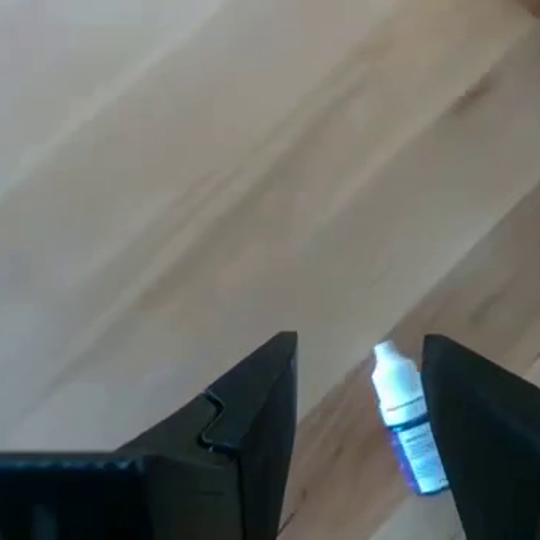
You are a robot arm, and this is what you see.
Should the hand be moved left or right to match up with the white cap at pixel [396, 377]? right
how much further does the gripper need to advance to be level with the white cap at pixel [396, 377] 40 millimetres
